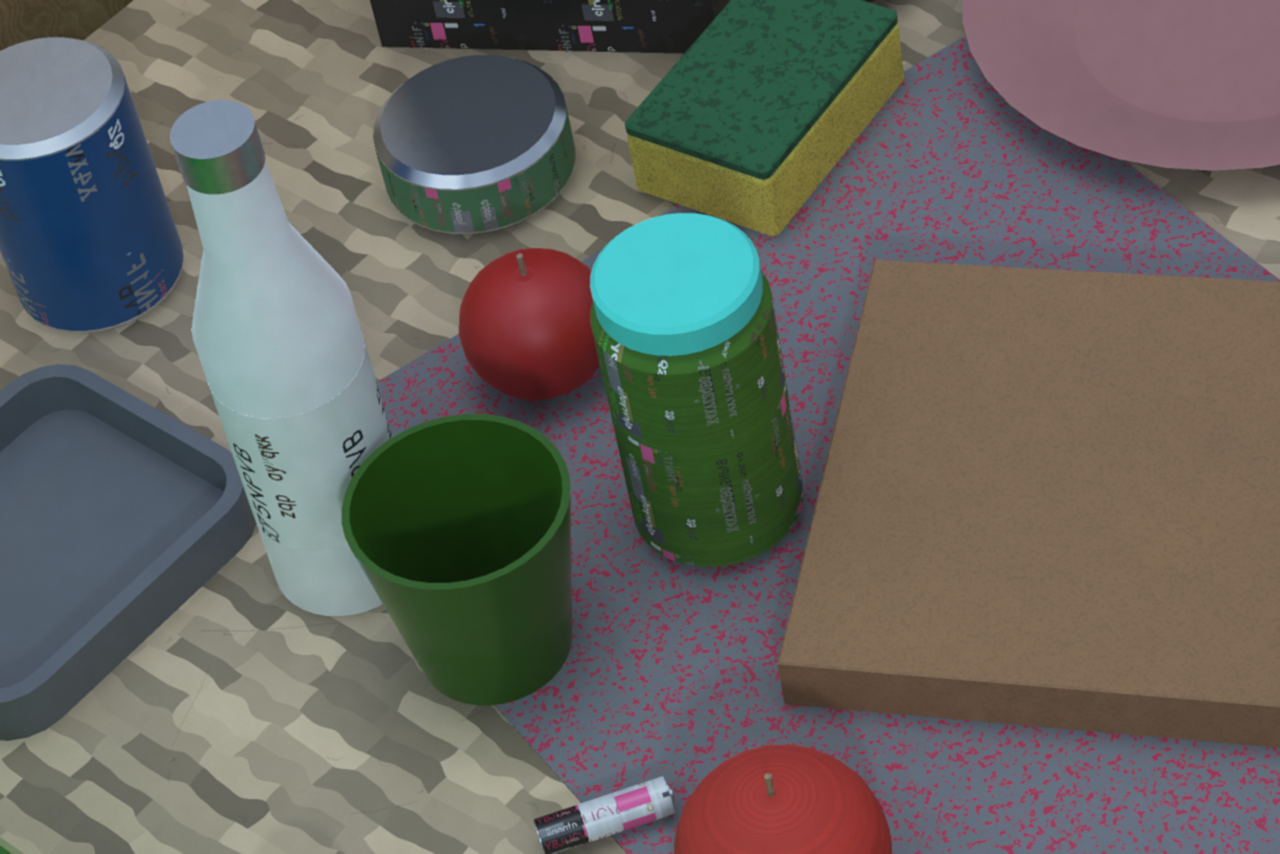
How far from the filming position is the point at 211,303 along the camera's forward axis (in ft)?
3.926

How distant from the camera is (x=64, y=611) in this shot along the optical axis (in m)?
1.322

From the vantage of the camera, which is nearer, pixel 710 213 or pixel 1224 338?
pixel 1224 338

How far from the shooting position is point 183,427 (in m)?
1.353

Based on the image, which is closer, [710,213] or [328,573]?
[328,573]

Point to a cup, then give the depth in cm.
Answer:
(464, 530), 127.9 cm

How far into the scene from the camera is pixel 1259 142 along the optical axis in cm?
139.1

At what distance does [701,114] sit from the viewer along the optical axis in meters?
1.410

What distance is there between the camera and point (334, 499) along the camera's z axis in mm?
1254

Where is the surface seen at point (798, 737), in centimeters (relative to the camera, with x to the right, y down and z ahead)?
(5.9, 11.5, 123.1)

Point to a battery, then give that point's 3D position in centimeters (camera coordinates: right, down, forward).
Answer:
[605, 816], at (-1.2, 14.1, 120.3)

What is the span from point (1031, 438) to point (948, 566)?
70 mm

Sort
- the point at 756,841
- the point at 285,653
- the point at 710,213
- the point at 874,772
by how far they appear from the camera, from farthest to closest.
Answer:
the point at 710,213 > the point at 285,653 > the point at 874,772 > the point at 756,841

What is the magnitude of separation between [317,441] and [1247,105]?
1.464 feet

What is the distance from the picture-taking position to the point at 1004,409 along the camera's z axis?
1291mm

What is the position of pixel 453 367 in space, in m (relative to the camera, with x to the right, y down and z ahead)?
(-0.078, -0.025, 1.386)

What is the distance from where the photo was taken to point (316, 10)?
1559mm

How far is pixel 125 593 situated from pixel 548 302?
202mm

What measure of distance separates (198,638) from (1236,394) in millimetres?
414
